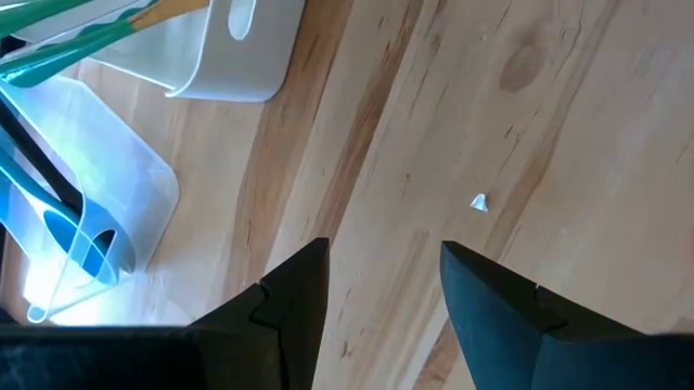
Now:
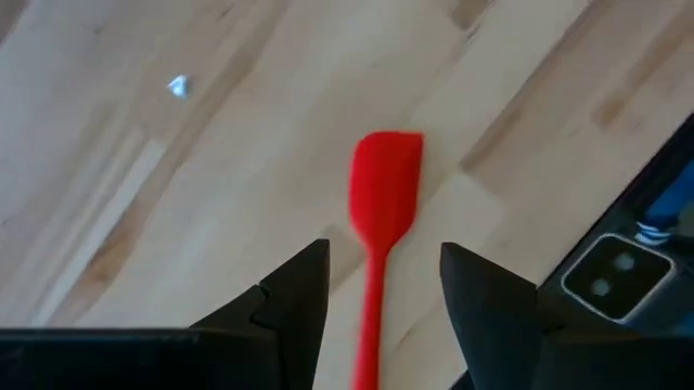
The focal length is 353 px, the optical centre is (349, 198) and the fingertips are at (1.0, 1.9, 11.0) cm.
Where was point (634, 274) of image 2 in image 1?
out of view
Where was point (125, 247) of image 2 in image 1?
[452, 350]
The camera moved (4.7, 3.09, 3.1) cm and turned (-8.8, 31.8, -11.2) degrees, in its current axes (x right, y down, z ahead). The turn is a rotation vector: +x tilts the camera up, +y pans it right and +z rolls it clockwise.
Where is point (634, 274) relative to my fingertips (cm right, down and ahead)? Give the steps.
Match in image 1: out of view, so can't triangulate
Depth ~ 18.1 cm
Right of the camera ~ 14.9 cm
Down from the camera ~ 4.0 cm
From the fingertips = (right, down, depth) - fingertips = (14.9, 4.0, 18.1) - (1.0, 1.9, 11.0) = (13.9, 2.1, 7.1) cm
Between the fingers? no
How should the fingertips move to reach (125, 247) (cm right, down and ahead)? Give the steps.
Match in image 1: (452, 350)
Lens distortion: small
With the camera's turn undone = (452, 350) rotated by (8.8, -31.8, 11.2) degrees = (226, 287)
Disparity in x = 226 - 125 = 101 px
Pixels from centre = 226 - 349 = -123 px
Depth = (focal length * move right - pixels from centre * move ahead) / disparity = (353 * 4.7 - (-123) * 3.1) / 101 = (1659.1 - (-381.3)) / 101 = 2040.4 / 101 = 20.2 cm
Right of the camera ~ -13.0 cm
Down from the camera ~ 2.9 cm
From the fingertips = (right, down, depth) - fingertips = (-13.0, 2.9, 20.2) - (1.0, 1.9, 11.0) = (-14.0, 1.0, 9.2) cm
Between the fingers? no
